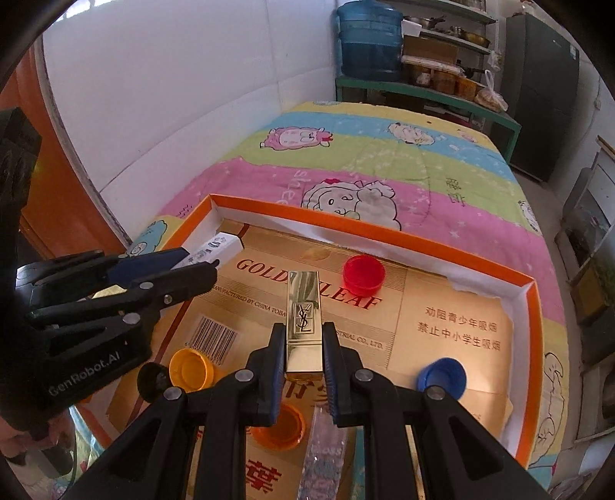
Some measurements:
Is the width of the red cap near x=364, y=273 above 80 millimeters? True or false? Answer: False.
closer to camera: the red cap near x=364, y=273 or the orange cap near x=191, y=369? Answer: The orange cap.
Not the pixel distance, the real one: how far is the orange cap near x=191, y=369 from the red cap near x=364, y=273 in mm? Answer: Approx. 137 millimeters.
